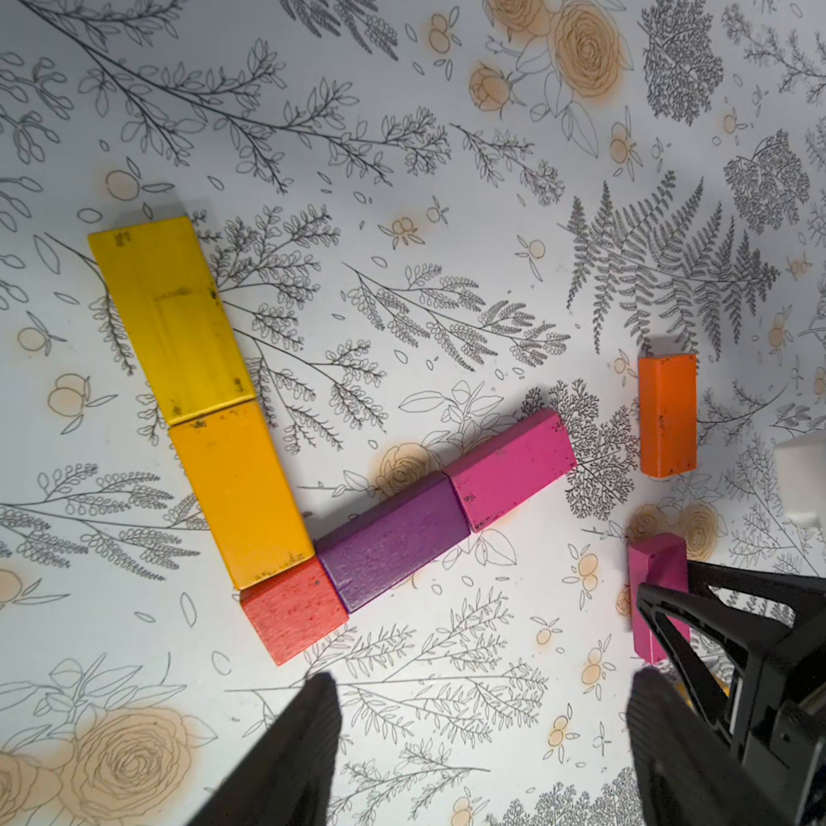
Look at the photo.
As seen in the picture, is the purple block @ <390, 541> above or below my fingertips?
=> above
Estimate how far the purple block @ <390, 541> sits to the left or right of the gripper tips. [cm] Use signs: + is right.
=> -3.6
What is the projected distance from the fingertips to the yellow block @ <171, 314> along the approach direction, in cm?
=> 9.2
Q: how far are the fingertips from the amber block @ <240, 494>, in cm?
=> 11.7
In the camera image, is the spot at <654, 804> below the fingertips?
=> yes
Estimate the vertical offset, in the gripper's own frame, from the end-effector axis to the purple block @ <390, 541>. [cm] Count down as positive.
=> 4.1
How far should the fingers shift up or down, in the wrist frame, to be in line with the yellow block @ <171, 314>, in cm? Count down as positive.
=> -4.7
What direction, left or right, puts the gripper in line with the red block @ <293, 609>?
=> left
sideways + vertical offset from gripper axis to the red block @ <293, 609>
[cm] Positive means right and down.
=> [-7.1, 5.4]
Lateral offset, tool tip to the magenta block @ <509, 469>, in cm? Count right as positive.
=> 1.4
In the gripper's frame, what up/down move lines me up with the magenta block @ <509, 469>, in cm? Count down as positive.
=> 2.8
